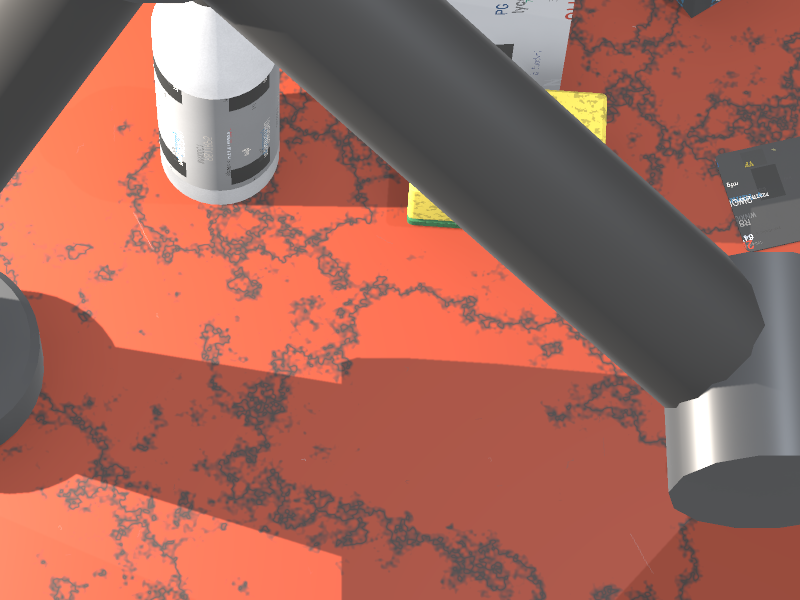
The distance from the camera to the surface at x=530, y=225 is 1.07 m.
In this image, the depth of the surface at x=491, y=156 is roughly 1.06 m.
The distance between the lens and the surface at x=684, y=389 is 1.09 m.
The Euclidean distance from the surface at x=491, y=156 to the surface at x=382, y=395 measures 0.40 m.
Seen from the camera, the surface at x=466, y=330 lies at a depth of 1.46 m.
